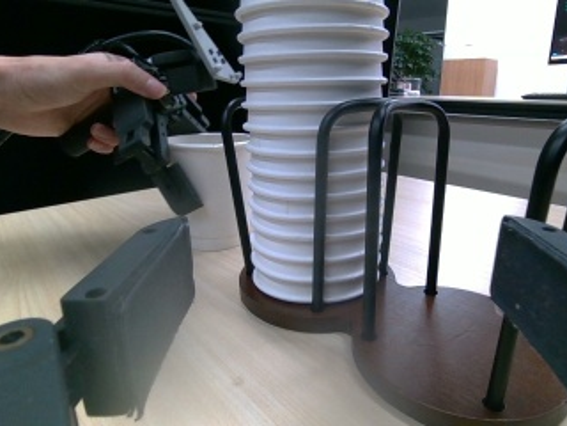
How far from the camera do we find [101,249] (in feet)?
1.172

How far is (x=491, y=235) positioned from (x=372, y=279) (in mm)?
233

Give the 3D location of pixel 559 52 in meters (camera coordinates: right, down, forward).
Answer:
(1.012, -0.589, 1.335)

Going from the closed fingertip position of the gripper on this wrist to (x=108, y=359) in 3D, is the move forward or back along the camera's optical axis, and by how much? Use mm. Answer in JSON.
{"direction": "back", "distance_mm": 43}

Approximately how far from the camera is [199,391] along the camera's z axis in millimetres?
185

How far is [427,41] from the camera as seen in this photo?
13.877 feet

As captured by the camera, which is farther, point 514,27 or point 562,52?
point 514,27

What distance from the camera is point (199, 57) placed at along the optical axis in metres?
0.314

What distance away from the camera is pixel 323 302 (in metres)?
0.224

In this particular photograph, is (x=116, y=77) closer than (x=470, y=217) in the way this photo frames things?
Yes

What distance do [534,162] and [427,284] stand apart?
4.436ft

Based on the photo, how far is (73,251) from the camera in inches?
13.93

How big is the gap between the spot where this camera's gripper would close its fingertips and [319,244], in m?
0.099

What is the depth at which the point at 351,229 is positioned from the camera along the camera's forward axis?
219 millimetres

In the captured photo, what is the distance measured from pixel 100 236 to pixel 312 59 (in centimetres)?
29.2

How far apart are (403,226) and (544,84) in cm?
413.0

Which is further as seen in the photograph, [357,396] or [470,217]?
[470,217]

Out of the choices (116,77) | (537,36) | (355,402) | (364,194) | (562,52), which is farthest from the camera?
(537,36)

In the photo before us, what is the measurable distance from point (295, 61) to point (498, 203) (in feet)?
1.240

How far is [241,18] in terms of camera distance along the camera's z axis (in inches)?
8.27

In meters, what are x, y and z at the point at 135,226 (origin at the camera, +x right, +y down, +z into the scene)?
(-0.154, 0.014, 0.414)

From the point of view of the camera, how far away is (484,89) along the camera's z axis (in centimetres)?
373.5

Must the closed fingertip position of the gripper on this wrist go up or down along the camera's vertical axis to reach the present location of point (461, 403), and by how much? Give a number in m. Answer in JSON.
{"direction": "down", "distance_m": 0.073}

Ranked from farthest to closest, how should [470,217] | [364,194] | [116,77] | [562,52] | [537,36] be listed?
[537,36]
[562,52]
[470,217]
[116,77]
[364,194]

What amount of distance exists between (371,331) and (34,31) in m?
1.174

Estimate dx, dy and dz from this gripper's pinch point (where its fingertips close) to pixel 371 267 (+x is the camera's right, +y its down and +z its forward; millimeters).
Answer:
(27, 20, 76)

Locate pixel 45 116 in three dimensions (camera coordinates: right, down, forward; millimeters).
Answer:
(-195, -80, 329)
